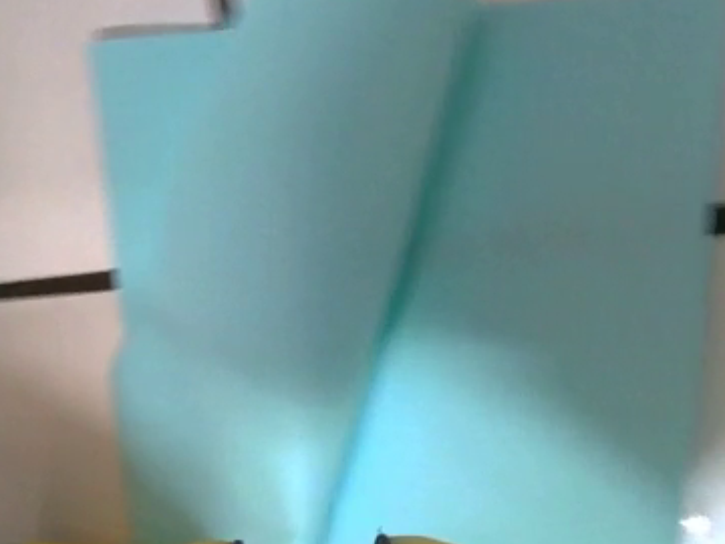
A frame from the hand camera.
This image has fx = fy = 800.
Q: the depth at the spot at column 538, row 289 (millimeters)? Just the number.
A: 112
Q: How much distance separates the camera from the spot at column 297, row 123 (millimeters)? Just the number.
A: 122
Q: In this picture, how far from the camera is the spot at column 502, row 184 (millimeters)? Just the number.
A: 111
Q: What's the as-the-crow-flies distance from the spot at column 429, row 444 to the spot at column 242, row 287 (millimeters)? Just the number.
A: 40
